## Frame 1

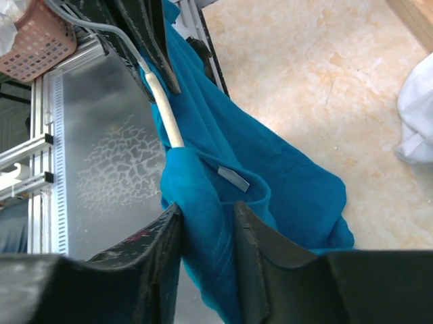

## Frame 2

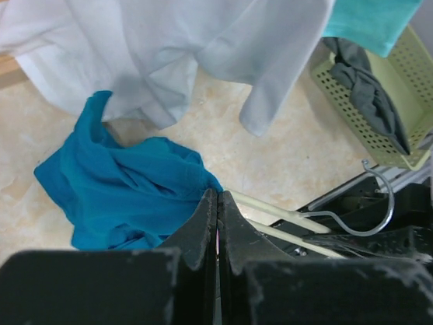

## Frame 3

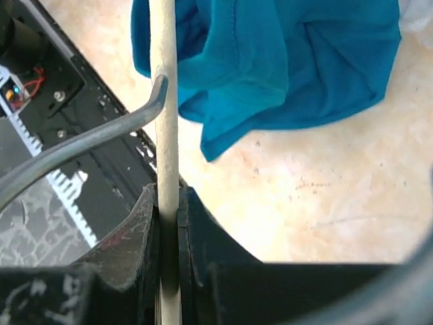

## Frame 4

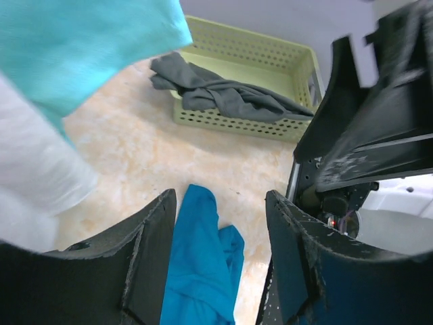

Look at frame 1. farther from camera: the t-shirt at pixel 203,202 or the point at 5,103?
the point at 5,103

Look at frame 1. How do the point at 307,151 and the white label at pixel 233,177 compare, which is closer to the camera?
the white label at pixel 233,177

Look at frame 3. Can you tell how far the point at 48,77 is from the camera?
49.9 cm

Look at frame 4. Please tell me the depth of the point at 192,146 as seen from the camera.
48.2 cm

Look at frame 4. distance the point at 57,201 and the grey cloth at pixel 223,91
29.3 cm

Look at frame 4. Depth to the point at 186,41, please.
17.5 cm

